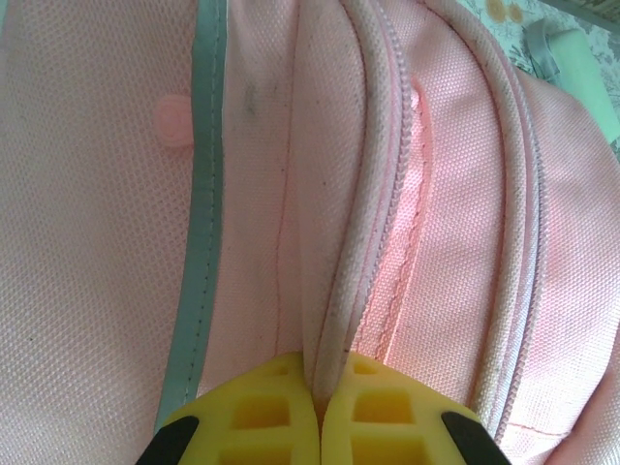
Tell me the width of the plain round pink stud in the real world. [millimetres]
10
Looking at this photo, what's the depth of the plain round pink stud, in millimetres?
103
